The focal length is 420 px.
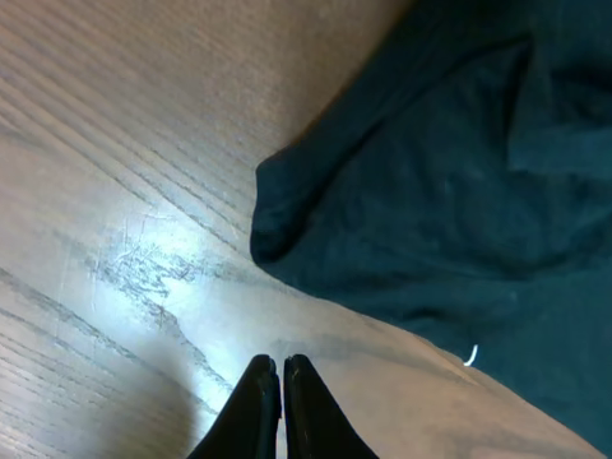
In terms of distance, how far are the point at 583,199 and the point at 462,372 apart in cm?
11.0

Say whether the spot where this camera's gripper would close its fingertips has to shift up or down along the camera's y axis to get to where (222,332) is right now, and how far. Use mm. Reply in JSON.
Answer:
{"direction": "down", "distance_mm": 20}

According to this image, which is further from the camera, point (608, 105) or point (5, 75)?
point (608, 105)

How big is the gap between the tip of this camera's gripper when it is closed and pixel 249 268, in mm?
115

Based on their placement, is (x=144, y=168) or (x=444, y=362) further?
(x=444, y=362)

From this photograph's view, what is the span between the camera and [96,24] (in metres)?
0.176

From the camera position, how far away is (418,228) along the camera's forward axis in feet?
0.690

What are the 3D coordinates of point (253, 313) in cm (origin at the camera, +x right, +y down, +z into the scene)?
(-2.8, 4.3, 21.3)

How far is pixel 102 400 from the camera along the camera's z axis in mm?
216

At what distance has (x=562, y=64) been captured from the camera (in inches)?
7.88

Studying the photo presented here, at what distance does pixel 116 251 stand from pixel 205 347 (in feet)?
0.220

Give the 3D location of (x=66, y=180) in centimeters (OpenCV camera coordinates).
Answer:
(-11.4, -2.3, 18.9)

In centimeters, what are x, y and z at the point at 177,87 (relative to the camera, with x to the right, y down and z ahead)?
(-5.9, -6.5, 18.6)

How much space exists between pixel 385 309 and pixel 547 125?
11.9 centimetres

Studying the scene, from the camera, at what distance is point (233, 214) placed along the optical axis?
0.659 ft

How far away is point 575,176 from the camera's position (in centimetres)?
21.3

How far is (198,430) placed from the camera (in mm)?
225

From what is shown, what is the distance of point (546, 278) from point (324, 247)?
4.70 inches

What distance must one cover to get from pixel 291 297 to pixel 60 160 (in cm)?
13.0

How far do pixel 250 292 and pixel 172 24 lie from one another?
0.131 m

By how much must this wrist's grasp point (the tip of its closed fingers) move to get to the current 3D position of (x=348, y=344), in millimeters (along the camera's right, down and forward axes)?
(29, 27, 127)

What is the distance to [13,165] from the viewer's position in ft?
0.609

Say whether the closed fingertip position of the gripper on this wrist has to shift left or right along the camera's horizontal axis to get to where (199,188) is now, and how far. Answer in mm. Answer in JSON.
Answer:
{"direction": "left", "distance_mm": 45}

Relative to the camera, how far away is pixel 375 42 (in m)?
0.190
